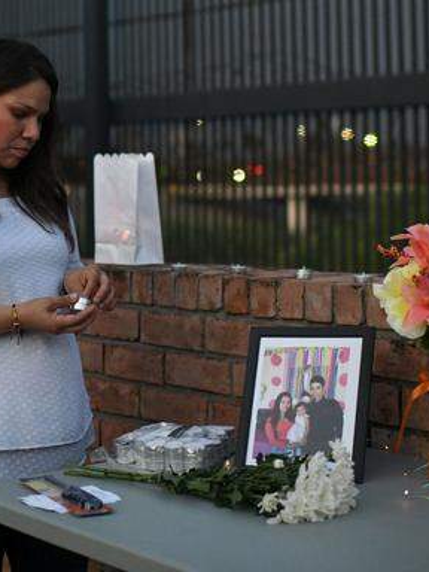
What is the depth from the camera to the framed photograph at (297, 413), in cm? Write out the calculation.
Edges: (357, 326), (357, 482)
Real span parallel to the image plane: about 30.0 cm
Apparent span = 482 - 326 = 156 px
Focal length: about 1370 px
Depth = focal length * real span / apparent span = 1370 * 30.0 / 156 = 263.5 cm
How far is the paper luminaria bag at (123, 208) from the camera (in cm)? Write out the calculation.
Edges: (127, 153), (129, 264)
Real span parallel to the image plane: about 28.3 cm
Apparent span = sqrt((129 - 127)^2 + (264 - 153)^2) = 111 px
Depth = focal length * real span / apparent span = 1370 * 28.3 / 111 = 349.3 cm
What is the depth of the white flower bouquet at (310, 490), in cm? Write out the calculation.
Edges: (268, 523), (349, 451)
Real span parallel to the image plane: about 17.8 cm
Apparent span = sqrt((349 - 268)^2 + (523 - 451)^2) = 108 px
Depth = focal length * real span / apparent span = 1370 * 17.8 / 108 = 225.8 cm
